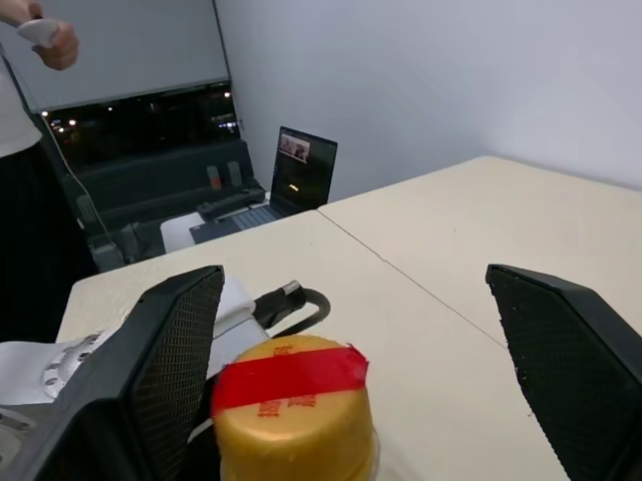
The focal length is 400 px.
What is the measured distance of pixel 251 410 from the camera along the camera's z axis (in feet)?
0.355

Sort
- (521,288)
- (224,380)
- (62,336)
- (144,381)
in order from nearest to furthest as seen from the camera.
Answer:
(144,381), (521,288), (224,380), (62,336)

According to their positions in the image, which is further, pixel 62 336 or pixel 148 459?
pixel 62 336

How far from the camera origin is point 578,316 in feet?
0.225

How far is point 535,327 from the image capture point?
8.1cm

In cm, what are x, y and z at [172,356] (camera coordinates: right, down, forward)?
(-2.6, 2.0, 6.9)

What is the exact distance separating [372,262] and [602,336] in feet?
1.364

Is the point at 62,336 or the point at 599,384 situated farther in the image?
the point at 62,336

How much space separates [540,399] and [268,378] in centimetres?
7.2

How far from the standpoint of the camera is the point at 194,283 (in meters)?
0.086

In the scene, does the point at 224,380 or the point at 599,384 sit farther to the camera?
the point at 224,380

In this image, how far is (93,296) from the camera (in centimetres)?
51.7

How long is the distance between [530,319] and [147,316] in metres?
0.076

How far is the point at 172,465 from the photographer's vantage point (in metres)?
0.068

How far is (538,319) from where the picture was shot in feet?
0.261

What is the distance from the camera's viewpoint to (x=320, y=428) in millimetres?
102

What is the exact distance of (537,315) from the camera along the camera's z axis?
8.0 cm

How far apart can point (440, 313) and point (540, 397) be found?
12.13 inches

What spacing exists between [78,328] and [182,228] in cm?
51.8

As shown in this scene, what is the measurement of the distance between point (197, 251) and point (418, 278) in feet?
1.113

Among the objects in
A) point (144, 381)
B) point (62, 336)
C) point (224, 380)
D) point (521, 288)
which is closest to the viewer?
point (144, 381)

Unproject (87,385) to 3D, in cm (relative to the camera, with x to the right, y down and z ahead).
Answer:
(-3.4, 2.1, 5.8)

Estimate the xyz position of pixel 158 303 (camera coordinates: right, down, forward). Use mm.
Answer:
(-30, 12, 74)
